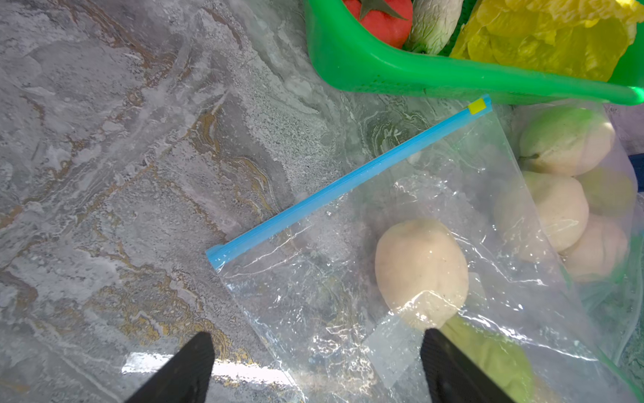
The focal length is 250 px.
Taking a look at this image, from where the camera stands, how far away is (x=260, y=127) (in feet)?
0.674

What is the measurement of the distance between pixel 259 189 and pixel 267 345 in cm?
11.7

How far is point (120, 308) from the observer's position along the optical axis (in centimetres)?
16.6

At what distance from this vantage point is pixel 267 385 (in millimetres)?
196

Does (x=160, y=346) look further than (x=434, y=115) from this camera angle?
No

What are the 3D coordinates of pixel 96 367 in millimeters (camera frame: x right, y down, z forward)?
(-147, 101, 160)

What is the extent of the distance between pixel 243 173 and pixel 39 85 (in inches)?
5.35

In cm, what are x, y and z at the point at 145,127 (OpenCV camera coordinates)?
(-12.7, -5.0, 17.7)

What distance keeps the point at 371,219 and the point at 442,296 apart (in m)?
0.083

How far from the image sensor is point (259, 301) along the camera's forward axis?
0.647 feet

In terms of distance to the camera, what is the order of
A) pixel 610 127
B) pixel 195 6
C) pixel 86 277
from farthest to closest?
pixel 610 127 > pixel 195 6 > pixel 86 277

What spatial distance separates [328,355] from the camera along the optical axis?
0.215 m

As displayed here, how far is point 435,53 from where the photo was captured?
0.721 ft

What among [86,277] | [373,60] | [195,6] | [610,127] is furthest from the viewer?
[610,127]

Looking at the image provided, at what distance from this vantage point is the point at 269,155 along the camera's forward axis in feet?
0.678

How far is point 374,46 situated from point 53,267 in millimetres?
230

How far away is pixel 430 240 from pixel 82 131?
0.830 feet

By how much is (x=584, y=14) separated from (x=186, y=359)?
1.090ft

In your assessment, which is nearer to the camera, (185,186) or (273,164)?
(185,186)

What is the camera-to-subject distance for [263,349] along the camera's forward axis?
197 mm

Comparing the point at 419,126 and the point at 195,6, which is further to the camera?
the point at 419,126

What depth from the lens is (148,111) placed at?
17.8 centimetres

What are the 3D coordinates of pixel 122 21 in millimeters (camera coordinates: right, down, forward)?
(-144, -121, 175)
